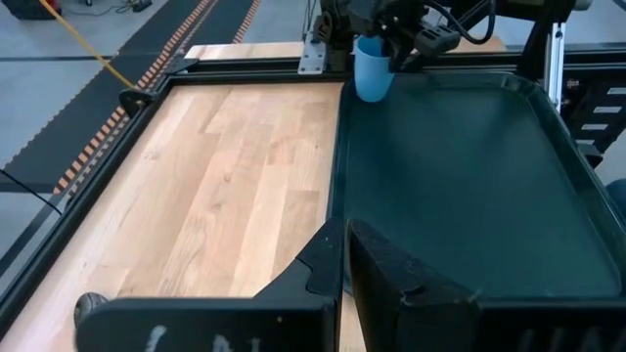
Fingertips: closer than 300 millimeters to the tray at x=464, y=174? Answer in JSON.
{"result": false}

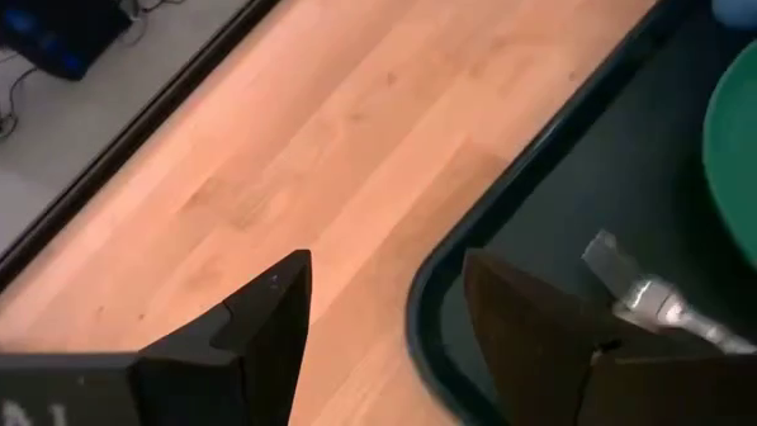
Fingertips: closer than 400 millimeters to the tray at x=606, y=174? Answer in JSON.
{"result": true}

